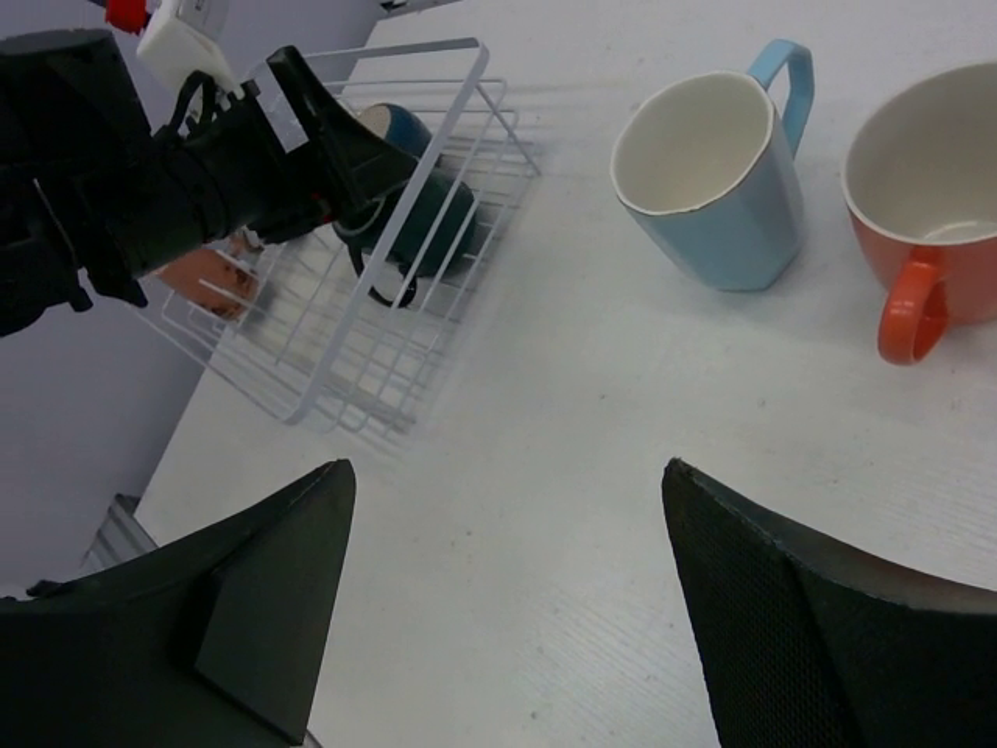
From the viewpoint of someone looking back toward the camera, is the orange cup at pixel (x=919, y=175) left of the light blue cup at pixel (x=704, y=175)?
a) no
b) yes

b

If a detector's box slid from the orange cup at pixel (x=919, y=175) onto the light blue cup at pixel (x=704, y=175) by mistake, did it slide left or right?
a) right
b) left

b

